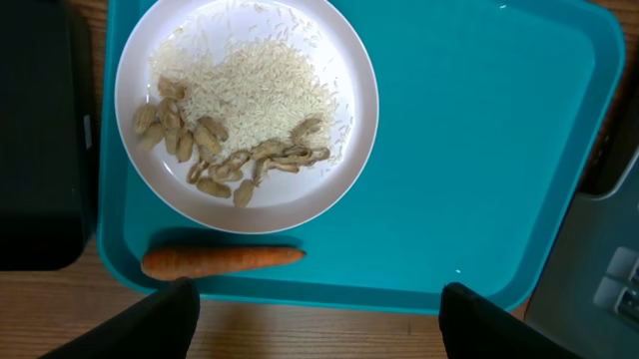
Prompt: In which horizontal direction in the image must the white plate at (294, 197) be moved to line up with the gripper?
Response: right

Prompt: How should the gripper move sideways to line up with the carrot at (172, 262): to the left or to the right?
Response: left

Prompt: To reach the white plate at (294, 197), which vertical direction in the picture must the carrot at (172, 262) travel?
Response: up

